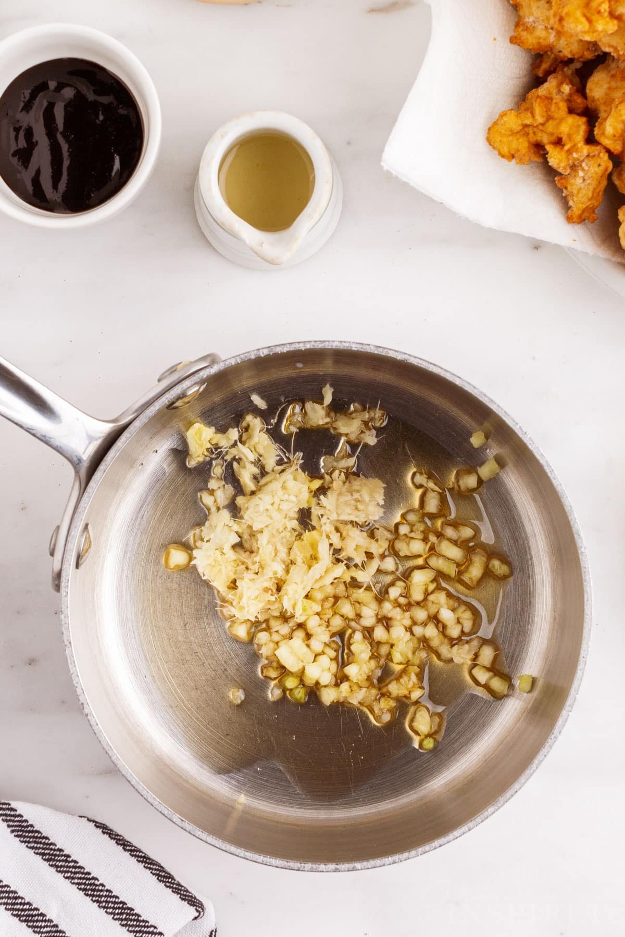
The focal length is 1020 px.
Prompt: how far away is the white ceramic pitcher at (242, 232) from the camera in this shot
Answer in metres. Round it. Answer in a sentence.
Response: Relative to the camera, the white ceramic pitcher at (242, 232) sits at a depth of 0.39 m.

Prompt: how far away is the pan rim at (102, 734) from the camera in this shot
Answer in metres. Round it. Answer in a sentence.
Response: Relative to the camera, the pan rim at (102, 734) sits at a depth of 0.39 m.

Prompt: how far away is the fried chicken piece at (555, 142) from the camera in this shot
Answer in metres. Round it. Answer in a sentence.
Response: Relative to the camera, the fried chicken piece at (555, 142) sits at a depth of 0.39 m.

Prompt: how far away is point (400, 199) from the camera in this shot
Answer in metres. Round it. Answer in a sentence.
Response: Relative to the camera, point (400, 199) sits at a depth of 0.43 m.

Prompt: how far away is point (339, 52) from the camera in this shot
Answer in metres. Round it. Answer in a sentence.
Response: Relative to the camera, point (339, 52) sits at a depth of 0.43 m.

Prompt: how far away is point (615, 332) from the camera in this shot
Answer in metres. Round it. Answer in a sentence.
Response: Relative to the camera, point (615, 332) sits at a depth of 0.44 m.

